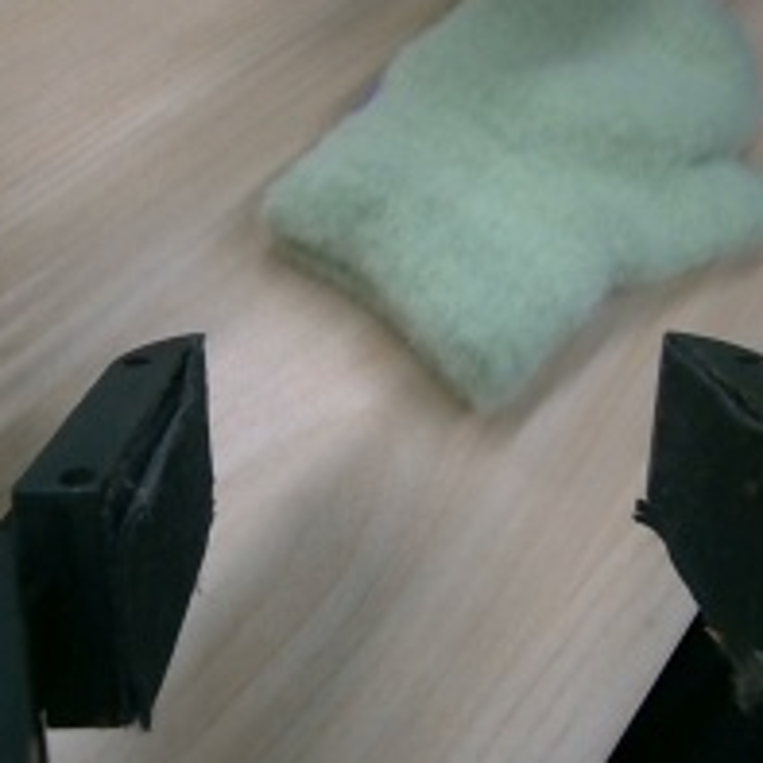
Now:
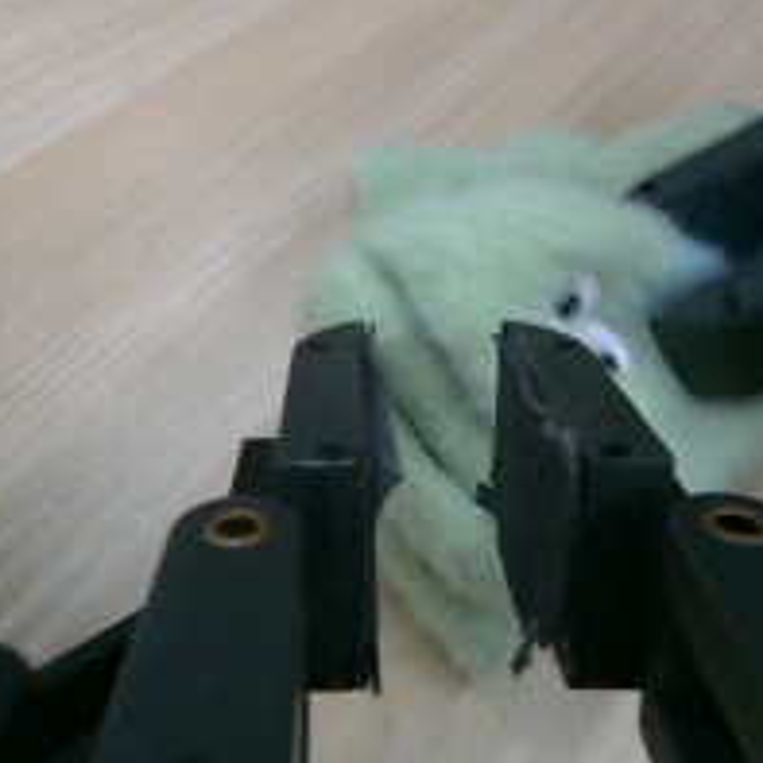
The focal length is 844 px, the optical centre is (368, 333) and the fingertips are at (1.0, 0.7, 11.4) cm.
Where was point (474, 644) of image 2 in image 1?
[482, 386]
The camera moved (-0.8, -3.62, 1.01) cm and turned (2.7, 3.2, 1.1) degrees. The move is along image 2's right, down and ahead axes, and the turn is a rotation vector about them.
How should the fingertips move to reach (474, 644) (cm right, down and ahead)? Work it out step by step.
Match in image 1: (482, 386)
Lens distortion: small
Corrected for the turn = (482, 386) rotated by (-2.7, -3.2, -1.1) degrees = (436, 424)
Parallax in y = 424 - 644 = -220 px
Pixels from centre = 424 - 333 = 91 px
Depth = (focal length * move down - pixels from centre * move ahead) / parallax = (844 * (-3.62) - 91 * 1.01) / (-220) = (-3055.28 - 91.91) / (-220) = -3147.19 / (-220) = 14.3 cm
Right of the camera = (x - centre x) * depth / focal length = (474 - 368) * 14.3 / 844 = 1.8 cm
Down from the camera = (y - centre y) * depth / focal length = (644 - 333) * 14.3 / 844 = 5.3 cm
Offset = (right, down, depth) - fingertips = (1.8, 5.3, 14.3) - (1.0, 0.7, 11.4) = (0.8, 4.6, 2.9) cm
Between the fingers? no
